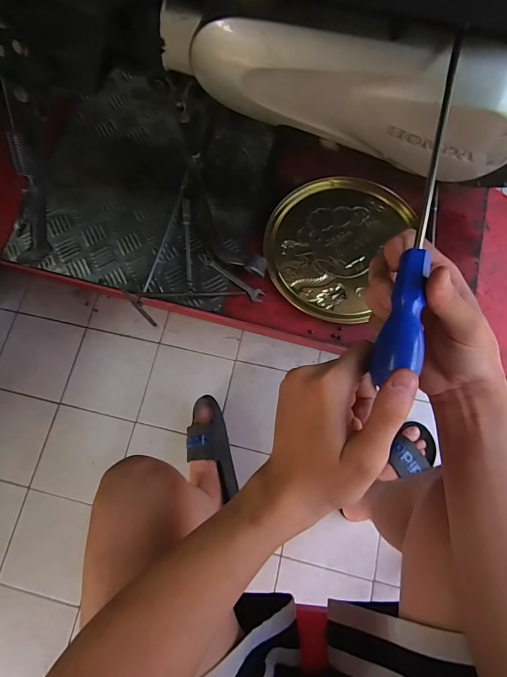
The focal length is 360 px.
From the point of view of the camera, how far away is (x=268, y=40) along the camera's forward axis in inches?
12.42

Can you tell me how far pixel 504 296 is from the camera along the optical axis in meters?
0.799

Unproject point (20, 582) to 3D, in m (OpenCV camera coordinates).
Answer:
(-0.520, 0.543, 0.807)

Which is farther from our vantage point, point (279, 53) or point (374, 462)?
point (279, 53)

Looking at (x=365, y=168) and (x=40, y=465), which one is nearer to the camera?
(x=365, y=168)

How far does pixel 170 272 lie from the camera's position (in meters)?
0.605

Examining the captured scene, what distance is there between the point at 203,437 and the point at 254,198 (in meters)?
0.486

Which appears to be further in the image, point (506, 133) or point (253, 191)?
point (253, 191)

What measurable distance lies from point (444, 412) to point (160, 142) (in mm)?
680

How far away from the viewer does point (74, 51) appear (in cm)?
35.2

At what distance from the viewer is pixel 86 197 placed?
66.4 cm

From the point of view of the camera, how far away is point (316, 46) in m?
0.312

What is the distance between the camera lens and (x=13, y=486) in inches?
33.37

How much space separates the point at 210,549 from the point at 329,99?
401 millimetres

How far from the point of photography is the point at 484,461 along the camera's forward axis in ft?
0.886

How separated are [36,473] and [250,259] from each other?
0.733 metres

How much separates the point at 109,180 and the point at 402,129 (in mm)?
534

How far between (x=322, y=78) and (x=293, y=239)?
0.951 feet

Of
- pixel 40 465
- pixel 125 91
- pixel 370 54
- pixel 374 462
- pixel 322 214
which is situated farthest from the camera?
pixel 40 465

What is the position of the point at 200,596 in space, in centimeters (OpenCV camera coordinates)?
(-3.6, 17.3, 24.3)

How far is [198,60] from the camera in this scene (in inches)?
13.97

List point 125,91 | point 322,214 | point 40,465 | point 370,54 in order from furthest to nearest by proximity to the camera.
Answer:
point 40,465 > point 125,91 > point 322,214 > point 370,54

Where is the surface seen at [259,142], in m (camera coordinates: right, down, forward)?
(0.012, -0.364, 0.673)
